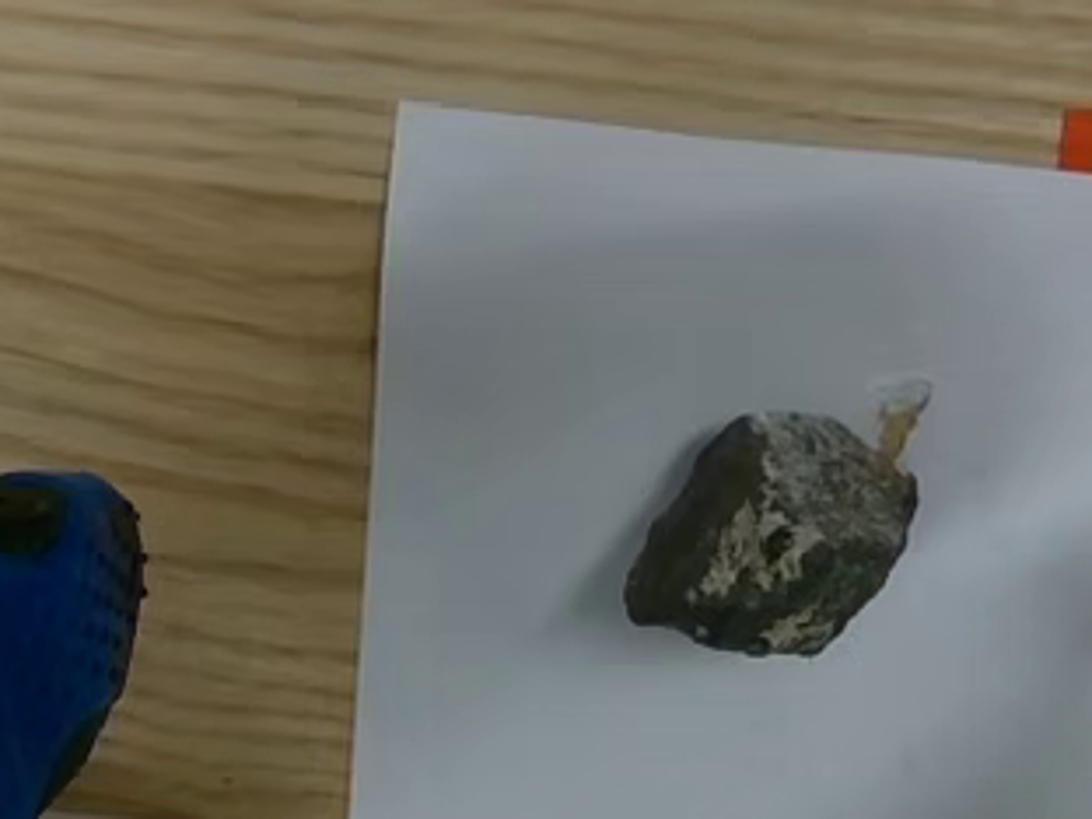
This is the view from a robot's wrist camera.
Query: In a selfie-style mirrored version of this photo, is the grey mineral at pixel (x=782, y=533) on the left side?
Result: Yes.
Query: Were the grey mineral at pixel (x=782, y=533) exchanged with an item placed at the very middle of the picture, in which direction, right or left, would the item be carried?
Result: Right.
